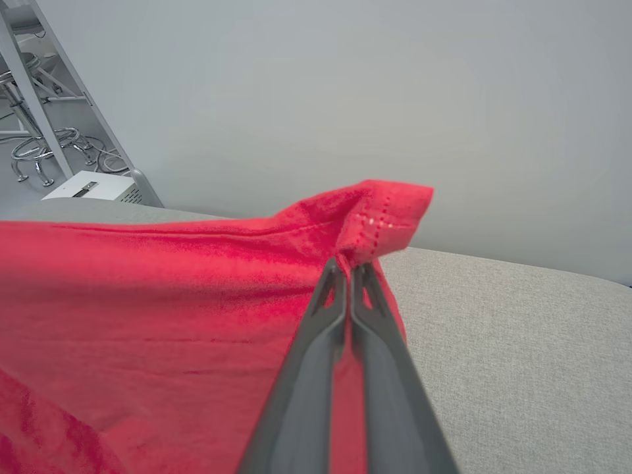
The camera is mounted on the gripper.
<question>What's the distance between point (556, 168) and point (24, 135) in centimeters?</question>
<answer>237.3 cm</answer>
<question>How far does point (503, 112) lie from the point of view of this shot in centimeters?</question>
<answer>41.7 cm</answer>
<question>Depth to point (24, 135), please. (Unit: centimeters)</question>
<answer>176.4 cm</answer>
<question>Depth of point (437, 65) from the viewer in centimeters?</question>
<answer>41.3 cm</answer>
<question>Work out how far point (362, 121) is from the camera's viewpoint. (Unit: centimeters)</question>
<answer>51.8 cm</answer>
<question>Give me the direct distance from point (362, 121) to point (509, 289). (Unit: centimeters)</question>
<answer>33.0 cm</answer>
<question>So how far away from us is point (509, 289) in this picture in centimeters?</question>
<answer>37.8 cm</answer>
